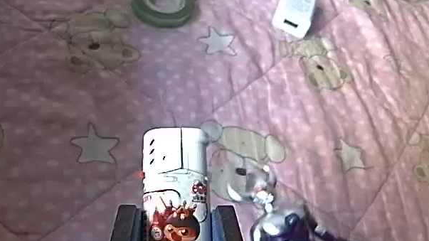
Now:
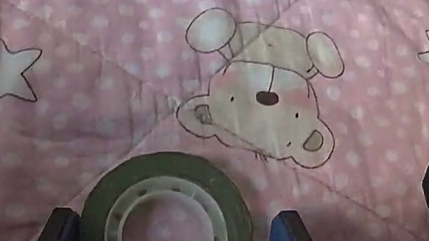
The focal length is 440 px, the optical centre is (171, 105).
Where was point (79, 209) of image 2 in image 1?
out of view
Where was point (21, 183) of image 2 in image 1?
out of view
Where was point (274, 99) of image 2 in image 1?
out of view
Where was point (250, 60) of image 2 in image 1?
out of view
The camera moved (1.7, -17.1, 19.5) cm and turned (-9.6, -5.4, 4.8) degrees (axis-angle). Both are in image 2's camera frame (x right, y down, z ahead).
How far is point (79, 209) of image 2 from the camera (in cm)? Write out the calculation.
Same point in image 1: out of view, so can't triangulate
Estimated depth ≈ 12.3 cm
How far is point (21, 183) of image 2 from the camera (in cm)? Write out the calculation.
Same point in image 1: out of view, so can't triangulate
Estimated depth ≈ 12.4 cm
